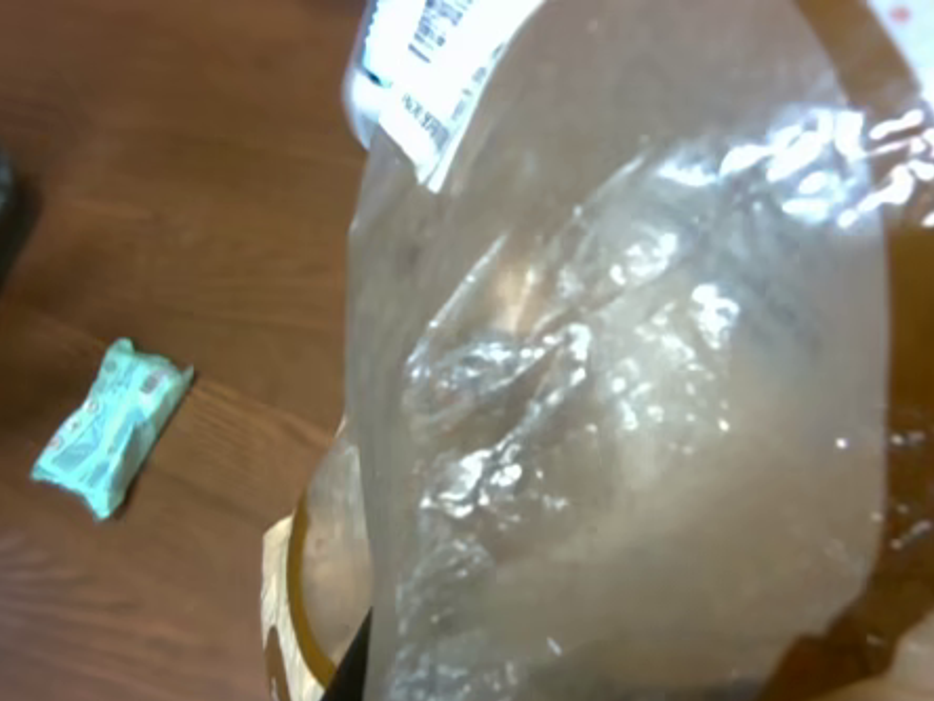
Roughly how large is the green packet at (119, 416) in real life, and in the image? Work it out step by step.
Real size ≈ 11.4 cm
Edges: (73, 491), (156, 357)
Size in pixels = √((156 − 73)² + (491 − 357)²) = 158 px
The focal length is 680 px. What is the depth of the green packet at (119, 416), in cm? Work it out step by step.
Distance from the camera = focal length × real size ÷ size in pixels = 680 × 11.4 ÷ 158 = 49.1 cm
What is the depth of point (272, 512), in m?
0.48
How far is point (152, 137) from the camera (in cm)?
64.4
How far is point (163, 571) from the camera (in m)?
0.49
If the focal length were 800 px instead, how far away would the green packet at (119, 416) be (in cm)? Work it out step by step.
Distance from the camera = focal length × real size ÷ size in pixels = 800 × 11.4 ÷ 158 = 57.7 cm
